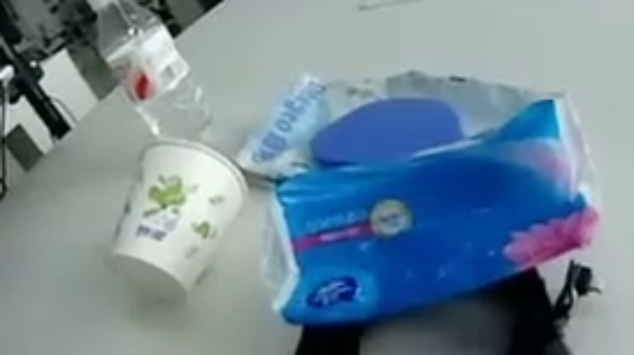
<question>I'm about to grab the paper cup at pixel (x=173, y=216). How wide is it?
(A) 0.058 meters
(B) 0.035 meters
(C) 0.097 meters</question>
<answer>(A)</answer>
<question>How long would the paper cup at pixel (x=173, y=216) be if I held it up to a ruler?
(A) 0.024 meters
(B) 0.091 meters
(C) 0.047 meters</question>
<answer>(B)</answer>
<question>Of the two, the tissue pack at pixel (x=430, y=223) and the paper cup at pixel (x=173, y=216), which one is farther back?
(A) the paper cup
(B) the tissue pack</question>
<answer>(A)</answer>
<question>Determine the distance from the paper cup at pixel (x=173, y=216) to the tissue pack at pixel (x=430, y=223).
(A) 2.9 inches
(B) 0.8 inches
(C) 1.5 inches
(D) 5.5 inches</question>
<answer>(D)</answer>
